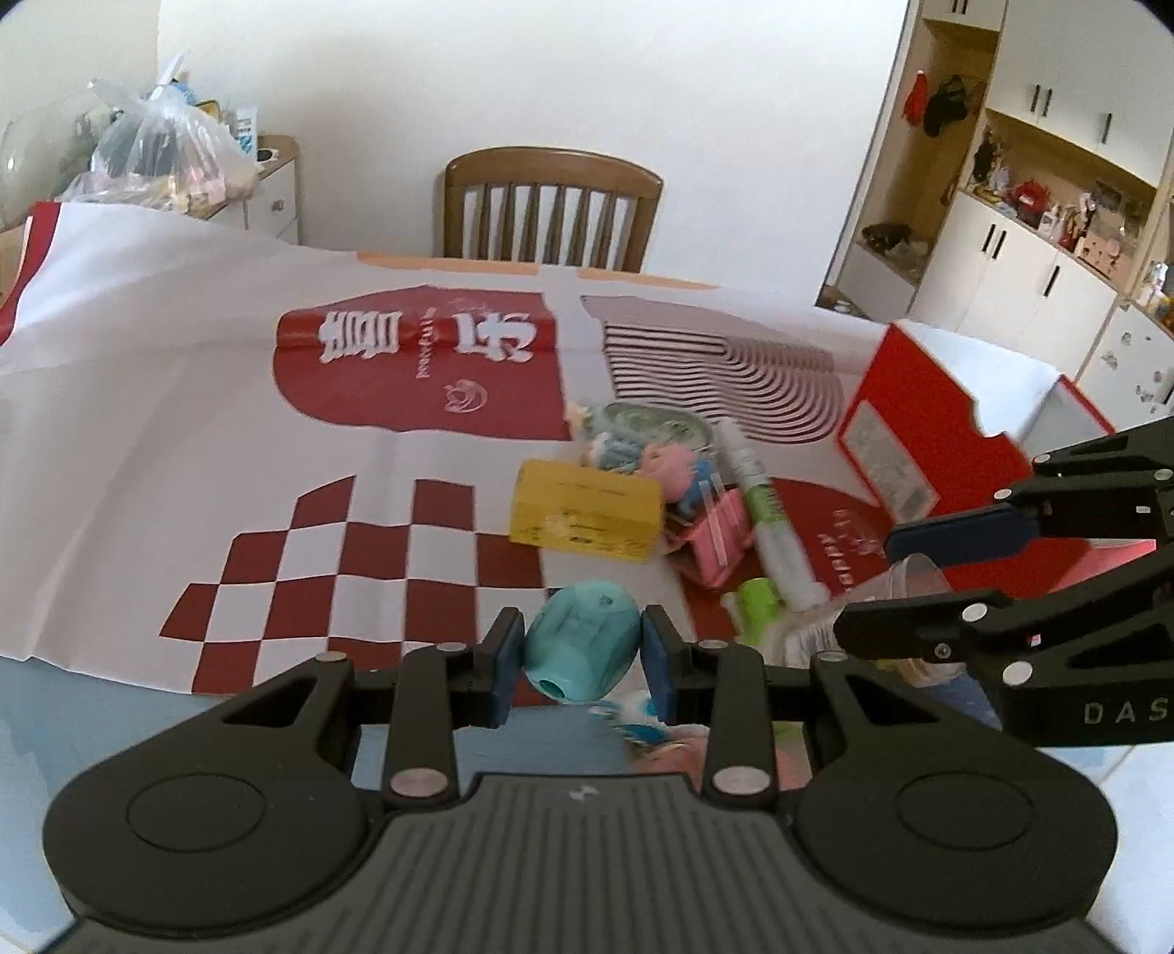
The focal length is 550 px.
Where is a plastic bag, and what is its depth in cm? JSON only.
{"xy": [165, 153], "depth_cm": 46.7}
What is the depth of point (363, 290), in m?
0.441
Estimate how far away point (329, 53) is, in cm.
73.0
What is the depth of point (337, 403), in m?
0.322
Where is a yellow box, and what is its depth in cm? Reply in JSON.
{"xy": [569, 508], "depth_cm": 25.4}
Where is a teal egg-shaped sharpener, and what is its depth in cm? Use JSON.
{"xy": [580, 643], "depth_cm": 14.1}
